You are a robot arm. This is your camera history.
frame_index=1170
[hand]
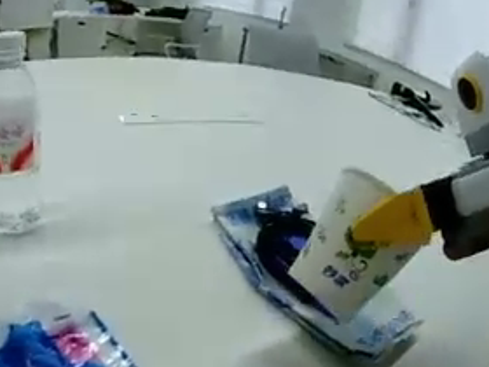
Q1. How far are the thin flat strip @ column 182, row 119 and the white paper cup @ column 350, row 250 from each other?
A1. 0.476 m

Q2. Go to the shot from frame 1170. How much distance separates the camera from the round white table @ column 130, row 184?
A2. 0.404 m

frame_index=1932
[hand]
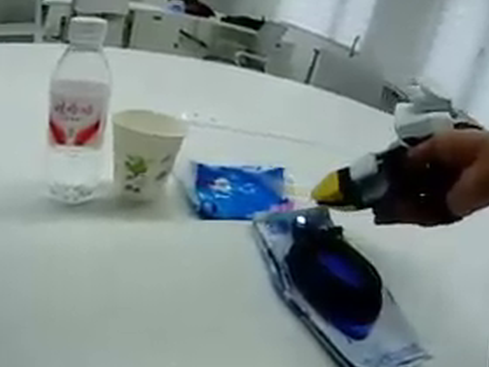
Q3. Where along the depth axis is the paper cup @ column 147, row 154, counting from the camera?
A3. 0.339 m

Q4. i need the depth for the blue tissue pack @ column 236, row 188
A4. 0.436 m

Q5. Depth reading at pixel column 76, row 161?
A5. 0.313 m

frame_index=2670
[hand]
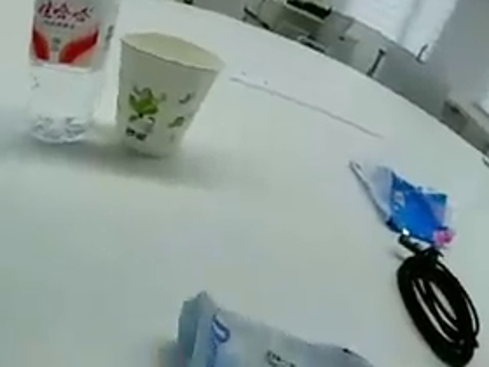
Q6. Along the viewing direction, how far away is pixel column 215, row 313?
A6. 0.179 m

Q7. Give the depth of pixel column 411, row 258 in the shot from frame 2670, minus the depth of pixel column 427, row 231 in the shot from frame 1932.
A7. -0.272 m

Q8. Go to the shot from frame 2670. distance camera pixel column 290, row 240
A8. 0.268 m

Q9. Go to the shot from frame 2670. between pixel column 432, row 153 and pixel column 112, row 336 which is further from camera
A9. pixel column 432, row 153

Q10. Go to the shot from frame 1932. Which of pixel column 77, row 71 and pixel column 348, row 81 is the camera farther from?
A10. pixel column 348, row 81

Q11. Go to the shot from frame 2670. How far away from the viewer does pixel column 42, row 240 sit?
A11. 0.176 m

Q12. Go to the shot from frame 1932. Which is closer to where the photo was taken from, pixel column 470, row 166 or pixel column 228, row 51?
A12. pixel column 470, row 166

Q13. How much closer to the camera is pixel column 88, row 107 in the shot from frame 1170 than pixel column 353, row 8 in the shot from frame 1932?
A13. 2.717 m

